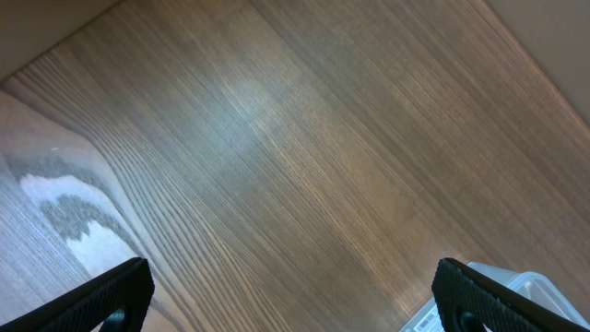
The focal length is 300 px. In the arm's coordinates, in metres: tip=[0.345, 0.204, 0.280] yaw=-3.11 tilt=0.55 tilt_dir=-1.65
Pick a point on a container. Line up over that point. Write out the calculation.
Container: pixel (529, 284)
Spot straight below the gripper: (279, 214)
Gap right in the image: about 0.270 m
Gap up in the image: about -0.070 m
Image right, in the arm's axes = (cos(yaw), sin(yaw)) = (cos(-3.11), sin(-3.11)) = (-1.000, -0.032)
Image up, in the arm's axes = (-sin(yaw), cos(yaw)) = (0.032, -1.000)
Move = gap right * image right + gap up * image up = 0.270 * (-1.000, -0.032) + (-0.070) * (0.032, -1.000) = (-0.272, 0.061) m
Target = tip + move = (0.345, 0.204) + (-0.272, 0.061) = (0.073, 0.265) m
Length of the move = sqrt((-0.272)^2 + 0.061^2) = 0.279 m
Lined up before moving (within 0.02 m)? 0.279 >= 0.02, so no
